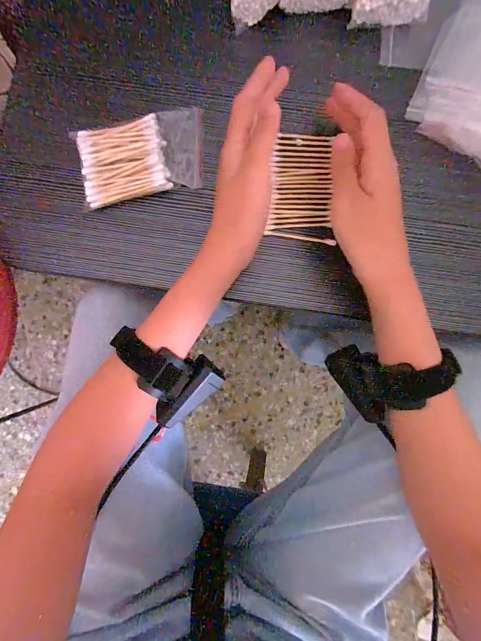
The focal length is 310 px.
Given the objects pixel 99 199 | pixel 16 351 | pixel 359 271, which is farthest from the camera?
pixel 16 351

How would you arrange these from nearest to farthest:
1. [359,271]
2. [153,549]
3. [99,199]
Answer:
[359,271] → [99,199] → [153,549]

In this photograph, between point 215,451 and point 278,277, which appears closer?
point 278,277

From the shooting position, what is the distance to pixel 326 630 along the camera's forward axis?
0.32 m

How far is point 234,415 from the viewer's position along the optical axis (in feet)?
2.48

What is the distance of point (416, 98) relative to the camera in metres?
0.27

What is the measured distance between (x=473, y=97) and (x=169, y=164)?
0.27 meters

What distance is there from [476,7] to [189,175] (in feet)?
0.95

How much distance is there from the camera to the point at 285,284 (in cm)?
29.0

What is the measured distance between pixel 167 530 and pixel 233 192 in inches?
13.07

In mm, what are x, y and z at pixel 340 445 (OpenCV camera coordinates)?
(108, 135, 342)

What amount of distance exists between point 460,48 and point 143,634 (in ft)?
2.00

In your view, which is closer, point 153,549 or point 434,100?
point 434,100

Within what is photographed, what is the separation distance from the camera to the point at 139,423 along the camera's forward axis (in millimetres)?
269

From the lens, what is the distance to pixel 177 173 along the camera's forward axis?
27.0 cm

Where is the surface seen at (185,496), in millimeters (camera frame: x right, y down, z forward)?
(-62, 195, 346)

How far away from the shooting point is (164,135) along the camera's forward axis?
0.874 feet

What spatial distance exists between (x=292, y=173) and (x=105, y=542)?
14.94 inches

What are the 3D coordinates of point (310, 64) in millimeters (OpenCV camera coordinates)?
(68, -249, 294)

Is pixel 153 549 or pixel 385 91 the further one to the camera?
pixel 153 549

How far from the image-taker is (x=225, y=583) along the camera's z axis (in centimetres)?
31.2

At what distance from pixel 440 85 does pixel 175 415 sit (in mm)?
373

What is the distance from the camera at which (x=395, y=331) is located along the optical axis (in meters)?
0.24
